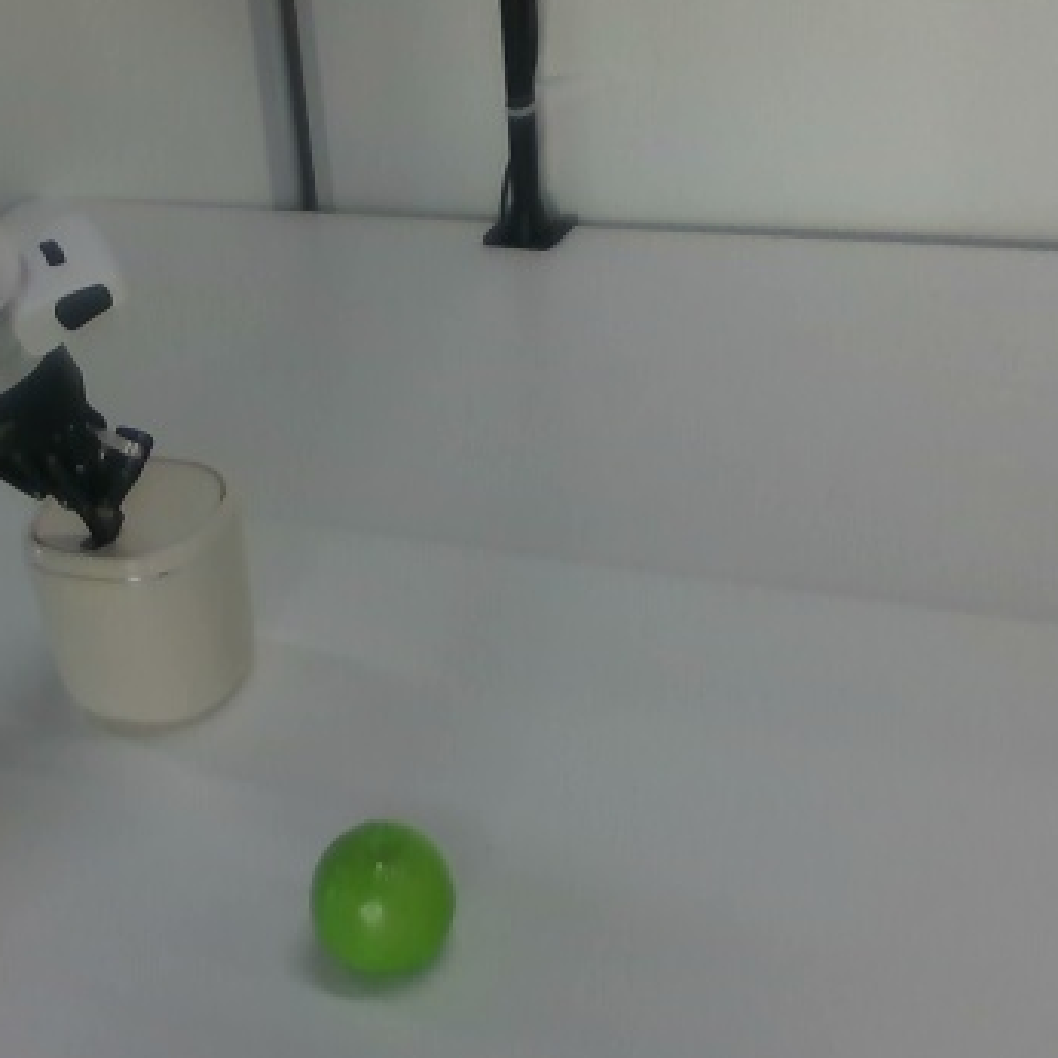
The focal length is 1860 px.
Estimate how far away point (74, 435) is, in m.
1.064
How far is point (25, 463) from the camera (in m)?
1.095
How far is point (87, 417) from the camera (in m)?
1.065
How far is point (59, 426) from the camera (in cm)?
104.9
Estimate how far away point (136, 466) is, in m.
1.074
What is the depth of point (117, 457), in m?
1.082
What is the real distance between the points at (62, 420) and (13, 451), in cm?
3.3
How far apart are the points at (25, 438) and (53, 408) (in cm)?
2.3
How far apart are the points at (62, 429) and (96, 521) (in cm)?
10.9
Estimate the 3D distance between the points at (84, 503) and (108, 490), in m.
0.030
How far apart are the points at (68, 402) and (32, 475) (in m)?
0.079
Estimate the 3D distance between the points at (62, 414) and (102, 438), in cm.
3.6
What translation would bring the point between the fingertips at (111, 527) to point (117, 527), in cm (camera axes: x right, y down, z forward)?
0.5, 0.1, -1.9
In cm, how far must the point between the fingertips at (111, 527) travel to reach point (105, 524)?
2.1
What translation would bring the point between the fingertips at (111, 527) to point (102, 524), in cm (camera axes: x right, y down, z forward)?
-0.4, -0.1, -2.4
